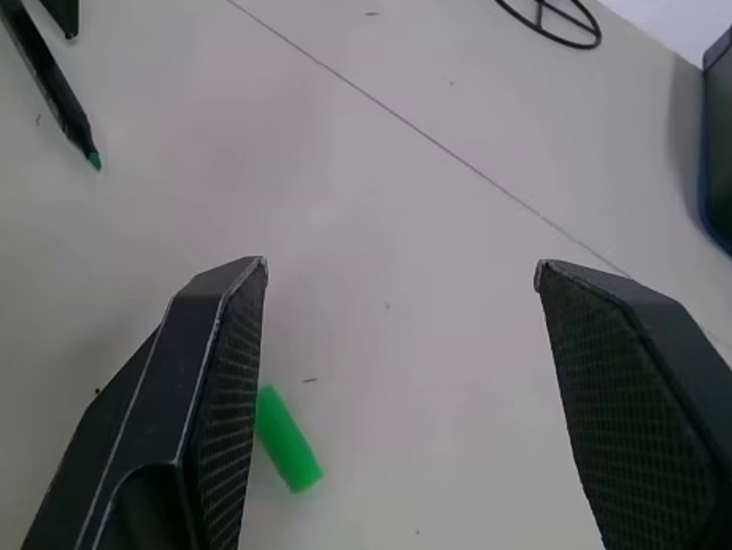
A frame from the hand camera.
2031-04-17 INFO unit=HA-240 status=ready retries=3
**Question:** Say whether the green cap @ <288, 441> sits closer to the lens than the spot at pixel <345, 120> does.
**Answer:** yes

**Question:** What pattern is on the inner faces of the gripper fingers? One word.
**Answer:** Grid

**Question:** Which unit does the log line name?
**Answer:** The log line names unit HA-240.

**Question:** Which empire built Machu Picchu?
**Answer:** Machu Picchu was built by the Inca Empire.

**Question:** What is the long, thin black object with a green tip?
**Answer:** An uncapped green marker

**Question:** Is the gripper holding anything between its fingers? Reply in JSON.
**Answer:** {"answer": "no"}

